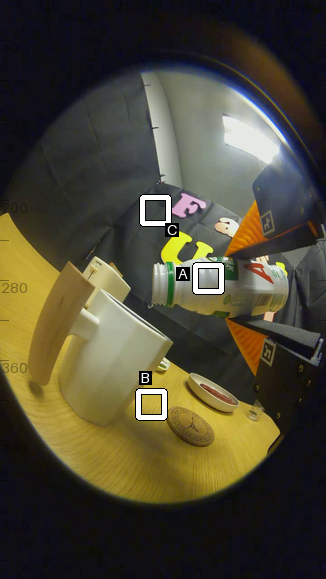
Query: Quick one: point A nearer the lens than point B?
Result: yes
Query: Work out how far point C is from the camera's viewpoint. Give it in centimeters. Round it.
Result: 124 cm
